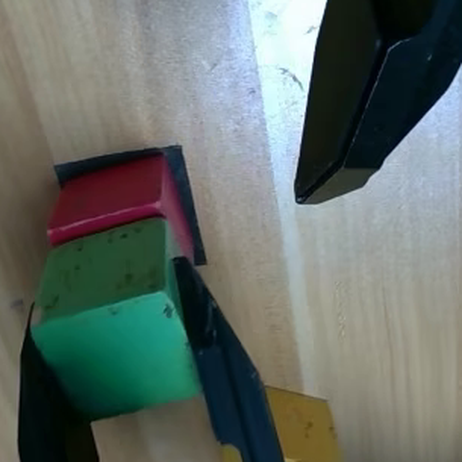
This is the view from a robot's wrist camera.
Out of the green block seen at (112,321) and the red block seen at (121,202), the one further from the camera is the red block.
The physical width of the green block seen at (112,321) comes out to 1.7 inches.
